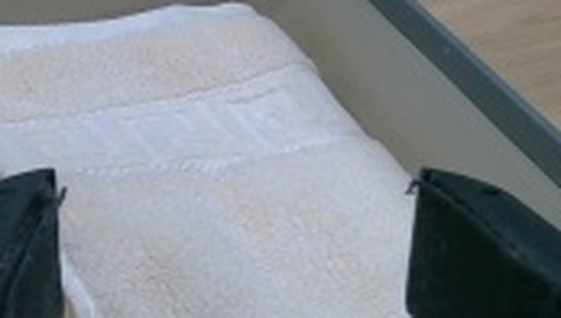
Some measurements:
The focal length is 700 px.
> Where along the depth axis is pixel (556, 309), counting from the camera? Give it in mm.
75
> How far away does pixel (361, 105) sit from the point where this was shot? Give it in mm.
297
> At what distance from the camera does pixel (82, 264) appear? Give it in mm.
193
